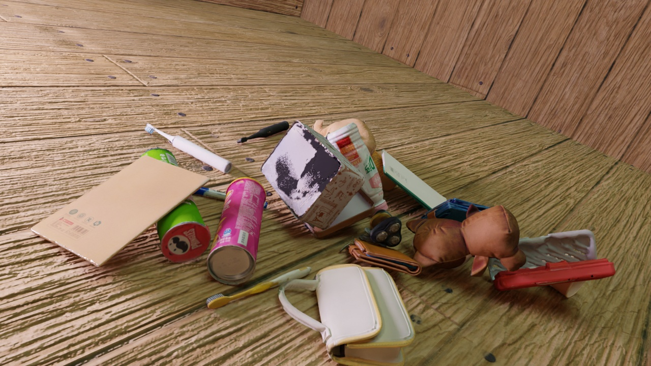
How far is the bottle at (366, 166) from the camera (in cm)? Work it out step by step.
Edge pixels: (333, 131), (386, 209)
Physical span parallel to the image plane: about 19.8 cm
Apparent span = sqrt((386 - 333)^2 + (209 - 131)^2) = 94 px
Focal length: about 470 px
Depth = focal length * physical span / apparent span = 470 * 19.8 / 94 = 99.0 cm
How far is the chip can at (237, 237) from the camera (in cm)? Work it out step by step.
Edge pixels: (254, 180), (224, 284)
Physical span parallel to the image plane: about 17.4 cm
Apparent span = sqrt((254 - 224)^2 + (284 - 180)^2) = 108 px
Depth = focal length * physical span / apparent span = 470 * 17.4 / 108 = 75.7 cm
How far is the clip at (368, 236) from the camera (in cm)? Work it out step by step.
Edge pixels: (361, 234), (385, 239)
Physical span parallel to the image plane: about 4.8 cm
Apparent span = sqrt((385 - 361)^2 + (239 - 234)^2) = 25 px
Depth = focal length * physical span / apparent span = 470 * 4.8 / 25 = 90.2 cm
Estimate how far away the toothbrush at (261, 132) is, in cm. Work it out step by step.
Edge pixels: (237, 142), (289, 124)
Physical span parallel to the image plane: about 14.0 cm
Apparent span = sqrt((289 - 237)^2 + (142 - 124)^2) = 55 px
Depth = focal length * physical span / apparent span = 470 * 14.0 / 55 = 119.6 cm
